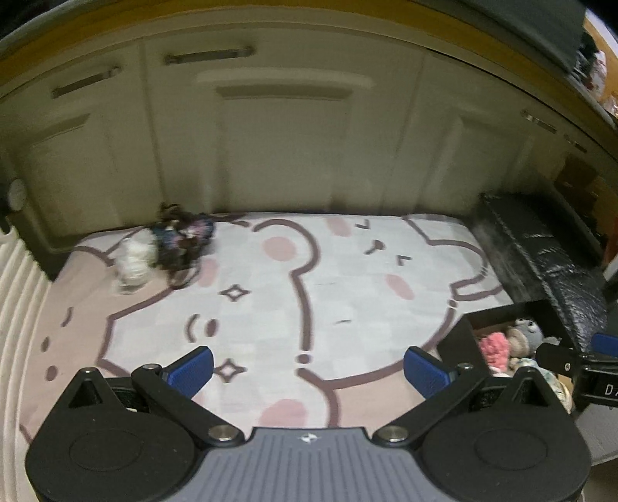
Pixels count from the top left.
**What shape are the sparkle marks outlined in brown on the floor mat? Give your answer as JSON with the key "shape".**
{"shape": "four-pointed star"}

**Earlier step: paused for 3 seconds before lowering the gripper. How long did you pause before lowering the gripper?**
3 seconds

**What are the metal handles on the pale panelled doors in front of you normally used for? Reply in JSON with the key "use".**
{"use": "pulling the doors open and closed"}

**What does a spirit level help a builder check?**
It helps check whether a surface is perfectly horizontal or vertical.

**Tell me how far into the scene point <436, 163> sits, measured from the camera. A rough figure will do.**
about 16 in

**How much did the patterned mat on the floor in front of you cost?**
I can't tell what the mat cost from a photo.

